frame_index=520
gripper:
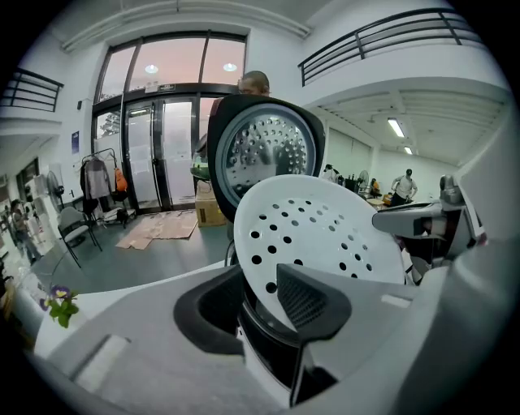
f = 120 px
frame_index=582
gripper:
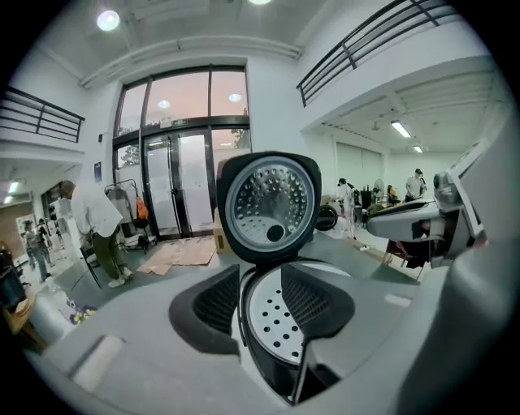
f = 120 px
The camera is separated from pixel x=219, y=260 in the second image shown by 180 centimeters.
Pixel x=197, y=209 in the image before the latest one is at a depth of 184 centimeters.
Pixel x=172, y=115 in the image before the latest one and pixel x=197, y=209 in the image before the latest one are 199 centimeters apart.
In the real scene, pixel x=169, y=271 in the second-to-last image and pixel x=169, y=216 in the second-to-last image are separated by 149 centimeters, point to point.
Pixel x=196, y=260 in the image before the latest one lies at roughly 129 centimeters from the camera.
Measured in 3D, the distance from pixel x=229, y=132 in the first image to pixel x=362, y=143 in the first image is 591 centimeters.
